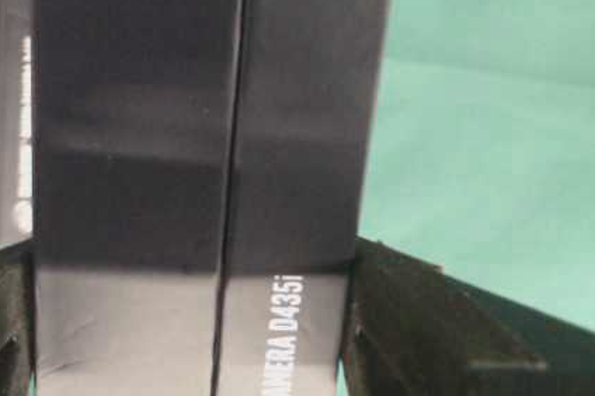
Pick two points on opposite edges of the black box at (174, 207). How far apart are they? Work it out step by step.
True span ≈ 4.9 cm
Endpoints: (34, 207), (359, 207)
Apparent span = 359 - 34 = 325 px
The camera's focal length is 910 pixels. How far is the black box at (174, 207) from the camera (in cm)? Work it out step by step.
Distance = focal length × true span / apparent span = 910 × 4.9 / 325 = 13.7 cm
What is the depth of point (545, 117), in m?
0.418
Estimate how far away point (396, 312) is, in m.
0.125
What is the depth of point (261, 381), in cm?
15.0
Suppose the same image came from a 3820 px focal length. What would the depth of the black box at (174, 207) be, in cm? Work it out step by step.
Distance = focal length × true span / apparent span = 3820 × 4.9 / 325 = 57.6 cm
